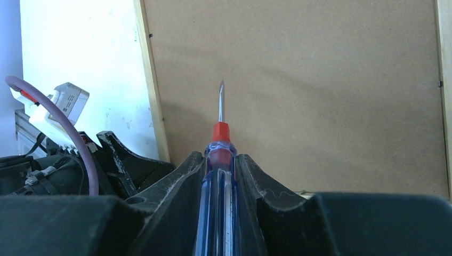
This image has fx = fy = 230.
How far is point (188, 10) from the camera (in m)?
0.298
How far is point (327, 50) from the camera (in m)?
0.222
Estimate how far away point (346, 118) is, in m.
0.222
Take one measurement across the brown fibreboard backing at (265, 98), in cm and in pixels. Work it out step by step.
Real span ≈ 31.3 cm
Edge pixels: (160, 98), (440, 98)
Span in pixels = 440 − 160 = 280 px
